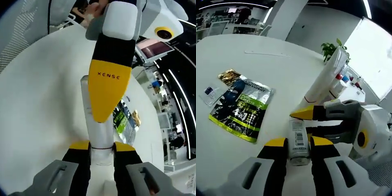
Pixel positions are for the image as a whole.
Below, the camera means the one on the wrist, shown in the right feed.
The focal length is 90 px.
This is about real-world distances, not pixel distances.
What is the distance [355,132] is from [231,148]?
0.223 m

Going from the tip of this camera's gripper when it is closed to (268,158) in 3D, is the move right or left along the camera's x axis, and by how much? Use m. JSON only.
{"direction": "left", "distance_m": 0.025}

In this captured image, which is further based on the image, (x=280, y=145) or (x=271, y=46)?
(x=271, y=46)

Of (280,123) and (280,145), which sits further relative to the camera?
(280,123)

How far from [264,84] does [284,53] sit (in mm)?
383

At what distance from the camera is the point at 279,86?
10.68 inches

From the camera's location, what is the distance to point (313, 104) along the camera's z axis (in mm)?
234

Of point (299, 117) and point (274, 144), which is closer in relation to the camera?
point (274, 144)

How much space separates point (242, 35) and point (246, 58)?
605 millimetres

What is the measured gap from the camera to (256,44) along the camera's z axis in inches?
18.56

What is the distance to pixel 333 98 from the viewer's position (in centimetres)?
20.8

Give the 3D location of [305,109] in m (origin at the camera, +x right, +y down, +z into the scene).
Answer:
(0.020, 0.021, 0.153)

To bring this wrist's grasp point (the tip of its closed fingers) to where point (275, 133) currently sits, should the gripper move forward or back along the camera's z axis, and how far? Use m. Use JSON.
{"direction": "forward", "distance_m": 0.040}

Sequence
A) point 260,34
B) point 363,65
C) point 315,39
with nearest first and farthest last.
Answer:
point 260,34
point 363,65
point 315,39

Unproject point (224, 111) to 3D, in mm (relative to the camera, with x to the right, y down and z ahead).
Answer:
(-147, 28, 137)

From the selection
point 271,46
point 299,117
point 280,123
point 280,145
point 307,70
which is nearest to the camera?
point 280,145

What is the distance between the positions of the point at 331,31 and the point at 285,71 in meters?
2.745

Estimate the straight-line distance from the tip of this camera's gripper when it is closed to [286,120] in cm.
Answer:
7.7

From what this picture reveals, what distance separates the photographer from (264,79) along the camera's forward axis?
0.864 feet

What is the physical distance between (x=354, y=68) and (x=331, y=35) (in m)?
1.241

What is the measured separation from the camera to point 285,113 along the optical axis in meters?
0.210

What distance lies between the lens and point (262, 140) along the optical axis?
0.142 metres

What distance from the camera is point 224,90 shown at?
6.61 inches

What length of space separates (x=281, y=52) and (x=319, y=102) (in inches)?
17.81

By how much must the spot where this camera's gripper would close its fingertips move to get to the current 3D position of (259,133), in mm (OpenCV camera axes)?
(-69, 18, 25)

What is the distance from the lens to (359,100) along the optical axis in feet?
2.128

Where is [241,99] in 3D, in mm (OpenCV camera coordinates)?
(-123, 4, 174)
